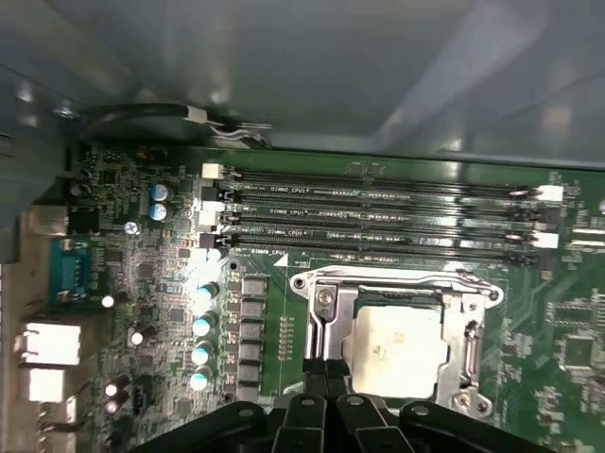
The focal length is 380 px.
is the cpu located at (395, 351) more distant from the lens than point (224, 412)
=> yes
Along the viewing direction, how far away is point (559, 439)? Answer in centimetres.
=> 18.6
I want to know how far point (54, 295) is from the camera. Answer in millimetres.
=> 173
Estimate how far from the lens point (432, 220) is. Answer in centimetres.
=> 17.9
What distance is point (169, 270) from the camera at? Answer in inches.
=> 7.2
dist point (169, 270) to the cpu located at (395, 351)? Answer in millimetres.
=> 115
